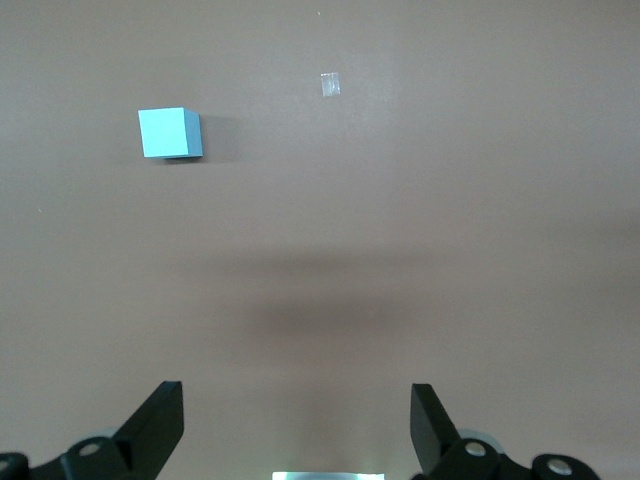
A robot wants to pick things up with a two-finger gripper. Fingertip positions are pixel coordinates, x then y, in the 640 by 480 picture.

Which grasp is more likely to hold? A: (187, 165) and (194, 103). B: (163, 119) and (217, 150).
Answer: A

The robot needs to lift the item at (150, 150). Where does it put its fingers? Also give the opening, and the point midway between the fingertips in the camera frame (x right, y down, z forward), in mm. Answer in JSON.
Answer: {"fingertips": [[169, 162], [175, 105]], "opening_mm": 76, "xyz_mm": [-205, -150, 527]}

